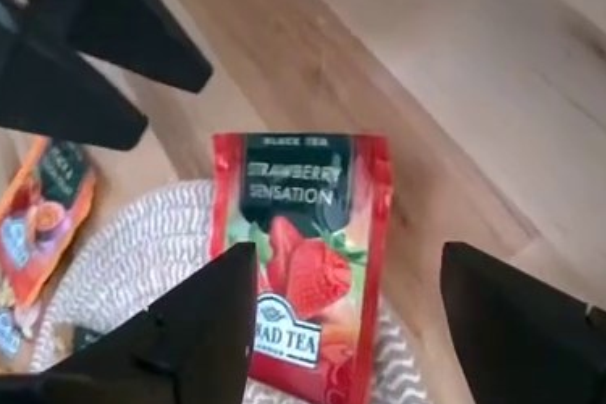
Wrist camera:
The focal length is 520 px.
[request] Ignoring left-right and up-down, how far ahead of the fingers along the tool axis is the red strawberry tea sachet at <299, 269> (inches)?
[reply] 1.3 in
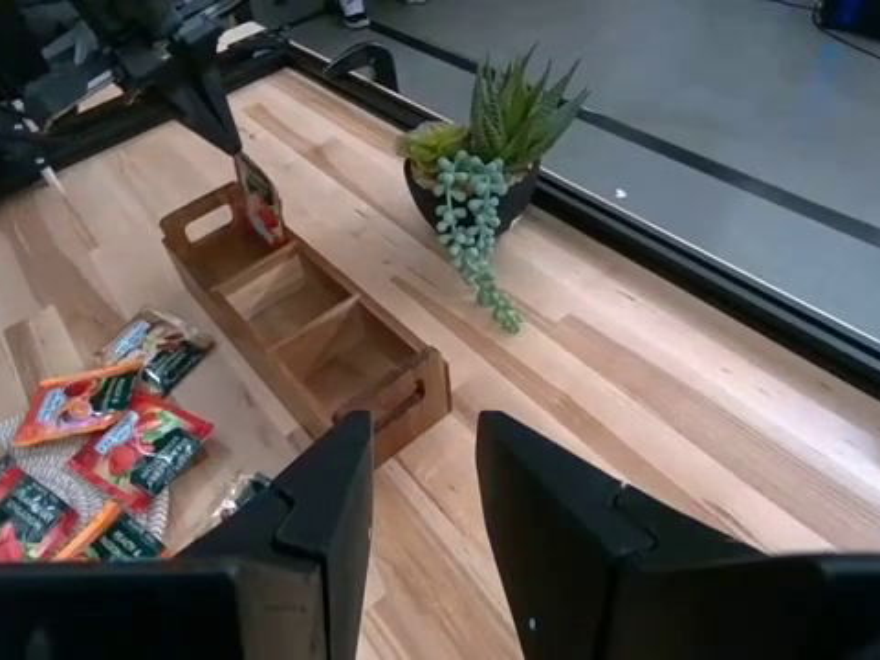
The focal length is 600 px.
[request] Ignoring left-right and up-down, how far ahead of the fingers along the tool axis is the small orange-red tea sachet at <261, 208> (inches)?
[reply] 13.8 in
